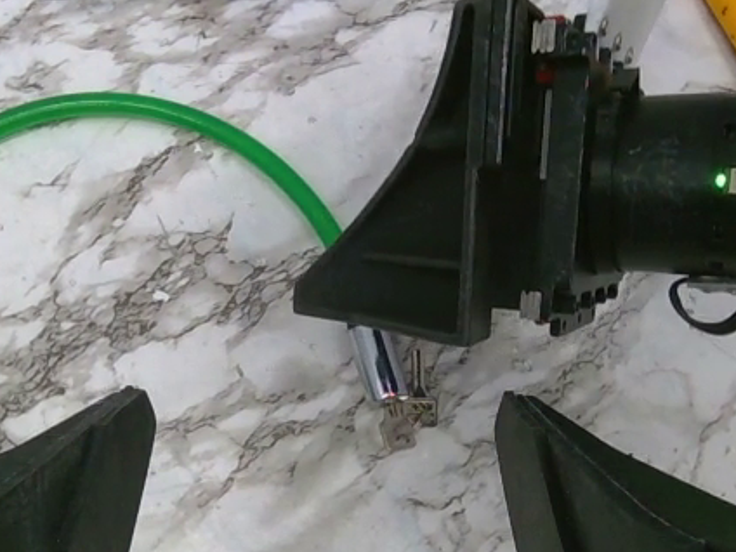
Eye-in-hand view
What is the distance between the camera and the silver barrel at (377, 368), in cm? 33.4 centimeters.
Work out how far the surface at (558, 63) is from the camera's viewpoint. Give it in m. 0.205 meters.
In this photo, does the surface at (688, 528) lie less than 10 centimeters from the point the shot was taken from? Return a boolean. True
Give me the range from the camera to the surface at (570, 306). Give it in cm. 21.3 centimeters.
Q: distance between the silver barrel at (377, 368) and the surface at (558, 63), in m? 0.176 meters.
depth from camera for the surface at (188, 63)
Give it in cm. 39.7 centimeters.
